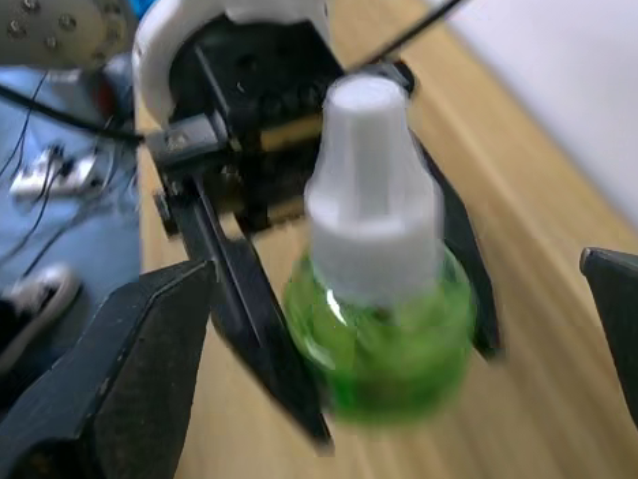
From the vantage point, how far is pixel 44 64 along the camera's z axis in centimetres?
21.0

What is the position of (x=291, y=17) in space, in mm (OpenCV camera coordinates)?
(-8, -68, 161)

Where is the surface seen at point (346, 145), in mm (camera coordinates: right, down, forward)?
(5, -17, 93)

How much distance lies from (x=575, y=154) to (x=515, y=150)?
0.152 feet

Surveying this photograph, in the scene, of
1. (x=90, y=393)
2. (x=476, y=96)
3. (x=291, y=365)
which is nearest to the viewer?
(x=90, y=393)

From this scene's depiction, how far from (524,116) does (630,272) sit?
0.35 m

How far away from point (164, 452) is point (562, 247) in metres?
0.31

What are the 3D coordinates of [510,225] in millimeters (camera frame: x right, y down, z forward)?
(129, -9, 351)

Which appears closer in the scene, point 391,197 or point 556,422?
point 391,197

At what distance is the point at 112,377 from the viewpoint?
0.07 m

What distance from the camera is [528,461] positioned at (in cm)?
26.4

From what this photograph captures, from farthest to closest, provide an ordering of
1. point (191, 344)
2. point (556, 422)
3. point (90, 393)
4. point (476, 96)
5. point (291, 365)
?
point (476, 96), point (556, 422), point (291, 365), point (191, 344), point (90, 393)

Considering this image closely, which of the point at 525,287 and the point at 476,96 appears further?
the point at 476,96

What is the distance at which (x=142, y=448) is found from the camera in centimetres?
7.1

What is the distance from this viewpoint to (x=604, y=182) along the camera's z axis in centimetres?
33.6

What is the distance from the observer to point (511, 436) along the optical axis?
0.27 metres

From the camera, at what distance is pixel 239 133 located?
143 mm

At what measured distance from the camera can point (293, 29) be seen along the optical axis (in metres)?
0.16

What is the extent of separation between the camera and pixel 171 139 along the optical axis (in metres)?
0.15

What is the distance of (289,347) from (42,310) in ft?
3.43

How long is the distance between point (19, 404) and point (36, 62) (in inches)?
7.27

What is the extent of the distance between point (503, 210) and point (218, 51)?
26.3 centimetres
